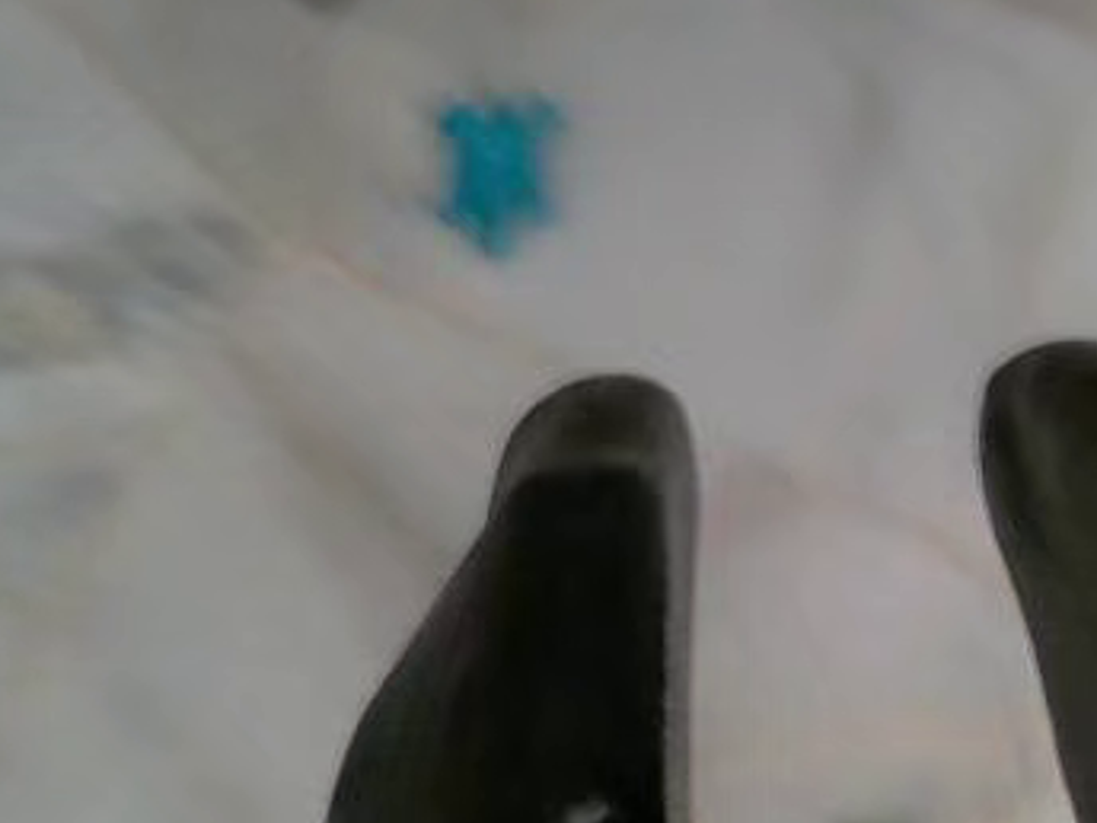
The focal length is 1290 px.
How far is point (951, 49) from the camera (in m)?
0.750
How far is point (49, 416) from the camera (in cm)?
75.4
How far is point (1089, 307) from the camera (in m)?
0.663
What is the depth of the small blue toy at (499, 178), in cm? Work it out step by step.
Actual size ~ 5.5 cm
Opposite edges: (451, 178), (550, 178)
Size in the image = 550 - 451 = 99 px
Depth = focal length * actual size / size in the image = 1290 * 5.5 / 99 = 71.7 cm
